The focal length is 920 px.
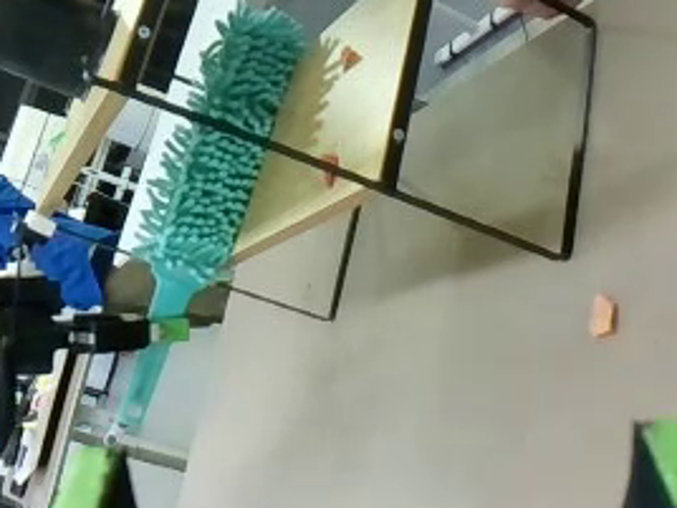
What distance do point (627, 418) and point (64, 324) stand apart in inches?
19.24

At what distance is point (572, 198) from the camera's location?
0.662 m

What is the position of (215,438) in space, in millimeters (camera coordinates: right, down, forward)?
(-166, 252, 1214)

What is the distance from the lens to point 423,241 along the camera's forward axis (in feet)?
2.827

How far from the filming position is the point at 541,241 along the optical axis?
2.236ft

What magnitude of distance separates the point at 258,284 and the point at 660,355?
31.75 inches

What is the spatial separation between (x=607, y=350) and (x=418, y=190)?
1.203ft

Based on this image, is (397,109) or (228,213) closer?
(397,109)

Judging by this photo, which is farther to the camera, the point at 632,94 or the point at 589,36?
the point at 589,36

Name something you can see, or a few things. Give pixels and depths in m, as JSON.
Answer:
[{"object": "shelf", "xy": [372, 66], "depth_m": 0.657}]

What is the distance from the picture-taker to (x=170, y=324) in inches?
32.48

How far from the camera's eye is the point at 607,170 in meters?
0.631

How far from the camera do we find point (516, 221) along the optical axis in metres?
0.722

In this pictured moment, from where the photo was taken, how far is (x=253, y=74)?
0.841 m

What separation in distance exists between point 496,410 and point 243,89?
1.251 feet

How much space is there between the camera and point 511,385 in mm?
659

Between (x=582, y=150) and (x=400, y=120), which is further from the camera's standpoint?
(x=582, y=150)

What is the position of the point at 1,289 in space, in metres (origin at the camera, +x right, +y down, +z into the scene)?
(-0.298, 0.034, 0.766)
